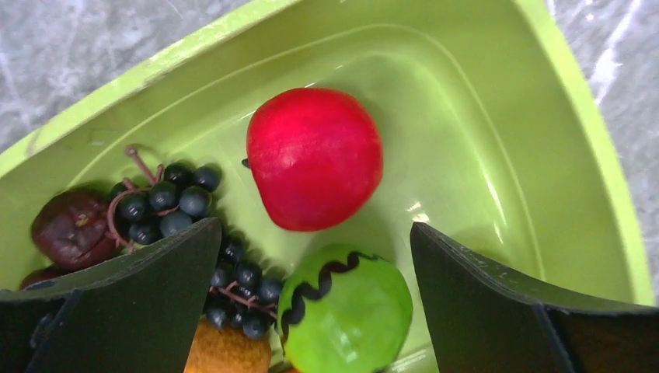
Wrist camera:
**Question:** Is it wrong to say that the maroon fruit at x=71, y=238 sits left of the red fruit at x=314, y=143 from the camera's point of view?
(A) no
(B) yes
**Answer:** (A) no

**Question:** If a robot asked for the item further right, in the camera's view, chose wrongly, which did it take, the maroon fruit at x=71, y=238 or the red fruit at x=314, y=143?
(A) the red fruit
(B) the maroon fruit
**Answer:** (B) the maroon fruit

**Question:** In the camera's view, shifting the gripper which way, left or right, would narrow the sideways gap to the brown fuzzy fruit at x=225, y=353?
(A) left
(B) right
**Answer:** (A) left

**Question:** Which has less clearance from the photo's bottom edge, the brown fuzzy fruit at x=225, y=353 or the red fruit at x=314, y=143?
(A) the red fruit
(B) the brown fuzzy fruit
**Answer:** (B) the brown fuzzy fruit

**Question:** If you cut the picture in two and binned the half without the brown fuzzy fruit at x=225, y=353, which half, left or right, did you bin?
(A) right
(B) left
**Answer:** (A) right

